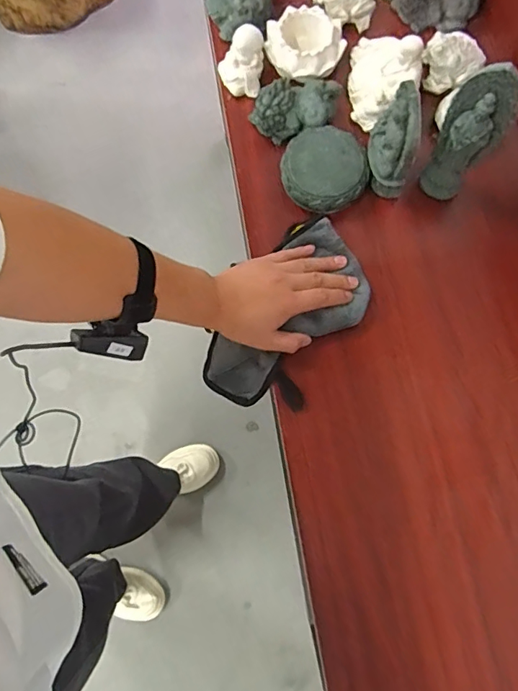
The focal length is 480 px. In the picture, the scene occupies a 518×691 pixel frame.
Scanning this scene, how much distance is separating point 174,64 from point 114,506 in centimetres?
164.0

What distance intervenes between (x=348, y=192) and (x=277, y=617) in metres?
1.222

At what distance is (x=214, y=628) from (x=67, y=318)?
1.239 metres

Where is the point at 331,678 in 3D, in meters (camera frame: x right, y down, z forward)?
(0.081, 0.369, 0.522)

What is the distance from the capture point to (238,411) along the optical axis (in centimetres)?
148.2

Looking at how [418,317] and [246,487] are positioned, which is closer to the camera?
[418,317]

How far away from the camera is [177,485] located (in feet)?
4.549

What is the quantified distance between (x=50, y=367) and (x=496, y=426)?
1337mm

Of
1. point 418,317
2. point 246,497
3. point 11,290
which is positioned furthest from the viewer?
point 246,497

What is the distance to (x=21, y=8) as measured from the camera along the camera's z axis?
5.777 ft

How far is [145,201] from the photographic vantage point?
6.642ft

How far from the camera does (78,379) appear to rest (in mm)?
1503

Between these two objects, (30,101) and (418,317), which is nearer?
(418,317)

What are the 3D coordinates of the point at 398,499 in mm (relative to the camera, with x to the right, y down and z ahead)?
(160, 177, 542)

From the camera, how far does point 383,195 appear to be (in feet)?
2.091

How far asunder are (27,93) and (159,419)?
1.396 metres

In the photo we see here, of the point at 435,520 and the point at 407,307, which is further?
the point at 407,307

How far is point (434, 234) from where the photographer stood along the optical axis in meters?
0.633

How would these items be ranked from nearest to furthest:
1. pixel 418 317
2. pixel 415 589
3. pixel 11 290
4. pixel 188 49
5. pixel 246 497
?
pixel 11 290, pixel 415 589, pixel 418 317, pixel 246 497, pixel 188 49

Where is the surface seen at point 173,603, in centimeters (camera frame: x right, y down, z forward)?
(-24.5, 73.8, 135.5)

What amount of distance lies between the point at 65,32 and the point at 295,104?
1719mm

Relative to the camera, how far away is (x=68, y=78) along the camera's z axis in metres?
1.864

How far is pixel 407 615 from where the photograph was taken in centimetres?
52.6
